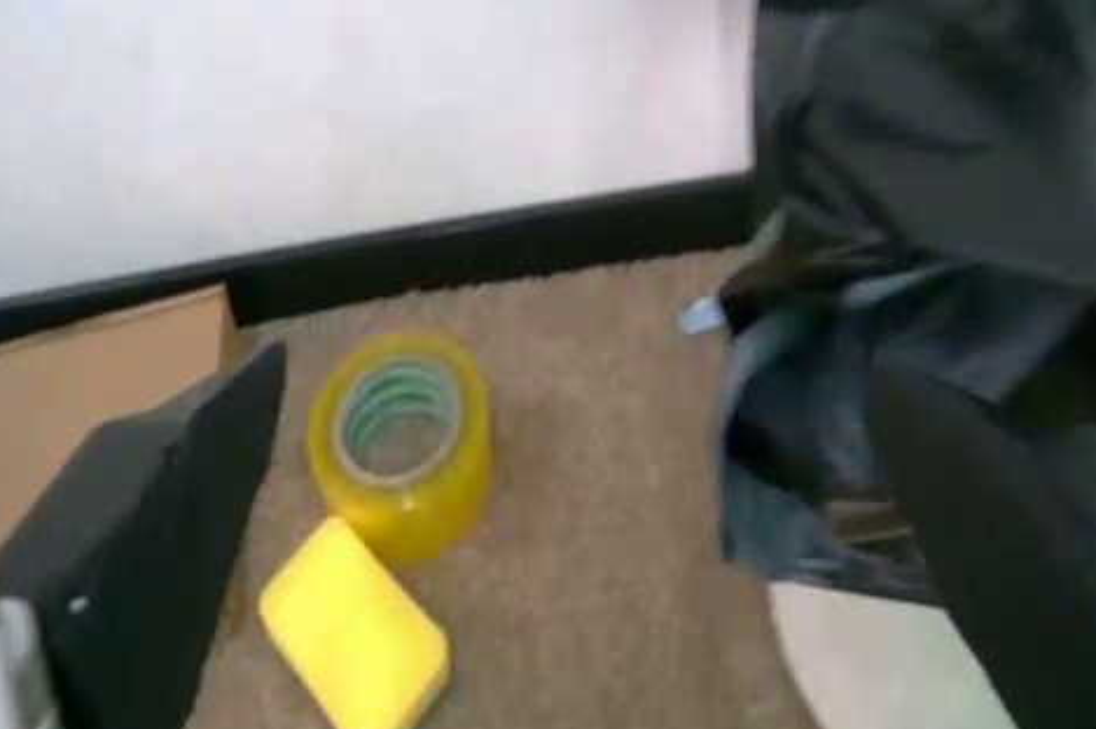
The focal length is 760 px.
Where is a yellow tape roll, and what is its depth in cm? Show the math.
Location: (403, 419)
Opposite edges: (309, 449), (491, 449)
Span in the image = 491 - 309 = 182 px
Physical span ≈ 12.0 cm
Depth = focal length · physical span / span in the image = 760 · 12.0 / 182 = 50.1 cm
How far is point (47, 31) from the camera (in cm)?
48.1
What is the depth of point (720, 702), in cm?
43.3
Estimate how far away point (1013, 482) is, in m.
0.088
